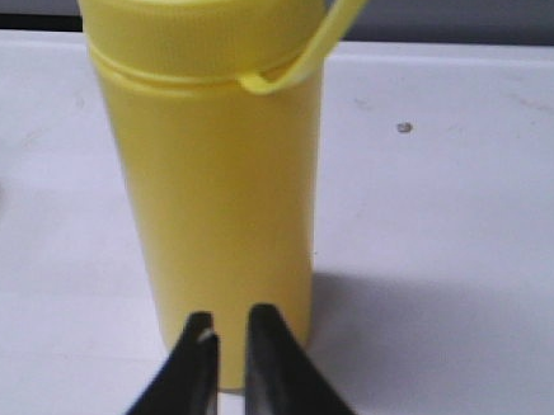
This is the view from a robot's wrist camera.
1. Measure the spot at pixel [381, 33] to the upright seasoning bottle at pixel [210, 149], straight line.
30.9 centimetres.
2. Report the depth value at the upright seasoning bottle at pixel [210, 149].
15.3 centimetres.
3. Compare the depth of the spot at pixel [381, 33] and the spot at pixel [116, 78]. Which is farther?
The spot at pixel [381, 33].
